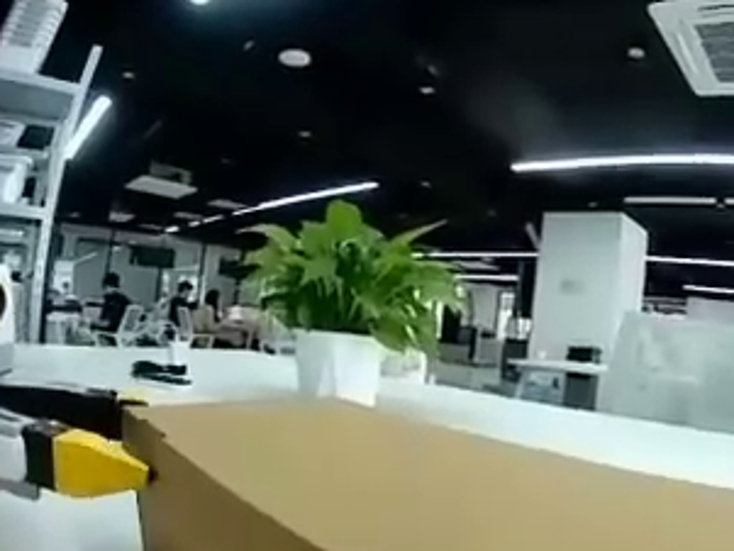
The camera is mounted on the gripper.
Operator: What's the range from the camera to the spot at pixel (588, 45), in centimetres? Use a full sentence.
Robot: In this image, the depth of the spot at pixel (588, 45) is roughly 265.2 centimetres.
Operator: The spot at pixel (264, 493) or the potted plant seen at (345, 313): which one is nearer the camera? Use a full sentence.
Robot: Measured from the camera, the closer of the spot at pixel (264, 493) and the potted plant seen at (345, 313) is the spot at pixel (264, 493).
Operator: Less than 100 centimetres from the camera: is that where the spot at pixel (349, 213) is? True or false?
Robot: true
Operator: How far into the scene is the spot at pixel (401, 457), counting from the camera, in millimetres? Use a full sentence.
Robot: The camera is separated from the spot at pixel (401, 457) by 185 millimetres.
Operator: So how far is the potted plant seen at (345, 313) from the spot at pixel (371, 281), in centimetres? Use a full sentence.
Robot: The estimated distance from the spot at pixel (371, 281) to the potted plant seen at (345, 313) is 6.4 centimetres.
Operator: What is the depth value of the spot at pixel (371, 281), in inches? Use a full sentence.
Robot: Looking through the camera, the spot at pixel (371, 281) is about 31.7 inches away.
